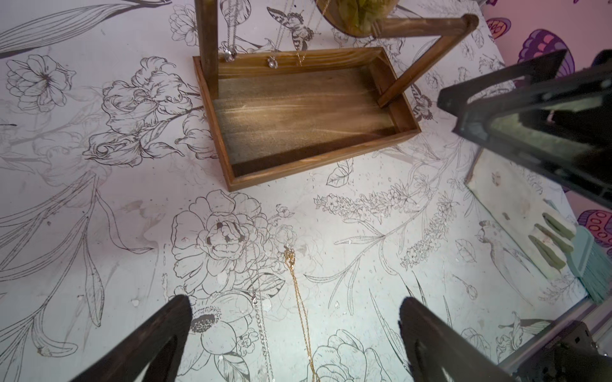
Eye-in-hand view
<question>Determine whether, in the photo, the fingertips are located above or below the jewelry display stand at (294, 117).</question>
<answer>The fingertips appear below the jewelry display stand at (294, 117) in the photo.</answer>
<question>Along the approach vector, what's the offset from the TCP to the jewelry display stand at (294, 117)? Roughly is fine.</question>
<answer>Something like 10in.</answer>
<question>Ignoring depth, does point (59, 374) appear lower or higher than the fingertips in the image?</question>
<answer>In the image, point (59, 374) appears lower than the fingertips.</answer>
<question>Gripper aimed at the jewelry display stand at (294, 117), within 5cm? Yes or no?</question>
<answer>Yes</answer>
